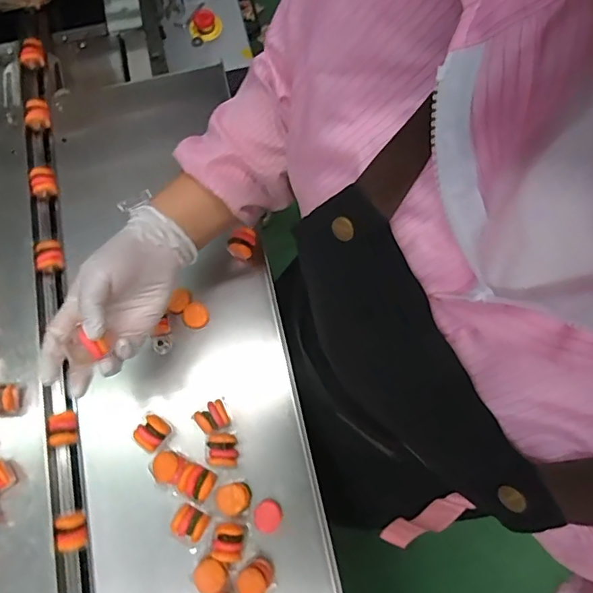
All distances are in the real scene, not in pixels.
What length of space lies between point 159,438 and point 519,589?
995 mm

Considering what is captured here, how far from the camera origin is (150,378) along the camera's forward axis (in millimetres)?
548

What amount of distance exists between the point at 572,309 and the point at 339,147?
15.0cm

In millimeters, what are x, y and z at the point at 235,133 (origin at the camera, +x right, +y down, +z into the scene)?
(-55, -148, 454)

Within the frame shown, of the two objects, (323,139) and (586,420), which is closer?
(586,420)

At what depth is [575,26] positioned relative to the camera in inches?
7.17

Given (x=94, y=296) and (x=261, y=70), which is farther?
(x=261, y=70)

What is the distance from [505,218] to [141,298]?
0.310 metres

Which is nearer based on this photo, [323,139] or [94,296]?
[323,139]

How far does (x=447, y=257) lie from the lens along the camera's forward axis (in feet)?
0.918

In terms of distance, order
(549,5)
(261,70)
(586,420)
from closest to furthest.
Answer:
(549,5), (586,420), (261,70)

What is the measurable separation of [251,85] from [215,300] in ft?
0.782

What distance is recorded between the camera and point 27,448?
775mm

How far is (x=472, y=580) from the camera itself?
113.7 cm

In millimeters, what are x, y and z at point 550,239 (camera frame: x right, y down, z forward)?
(124, -28, 245)

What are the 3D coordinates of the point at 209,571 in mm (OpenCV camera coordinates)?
(-82, 257, 469)

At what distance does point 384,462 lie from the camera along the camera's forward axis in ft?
1.549

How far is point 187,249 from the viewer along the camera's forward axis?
463mm

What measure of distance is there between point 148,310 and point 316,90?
0.255 meters

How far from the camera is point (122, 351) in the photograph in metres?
0.421

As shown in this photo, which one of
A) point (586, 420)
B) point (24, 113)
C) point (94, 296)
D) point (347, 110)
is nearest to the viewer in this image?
point (586, 420)

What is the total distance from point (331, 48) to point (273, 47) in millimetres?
149

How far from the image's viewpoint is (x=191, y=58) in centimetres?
88.8
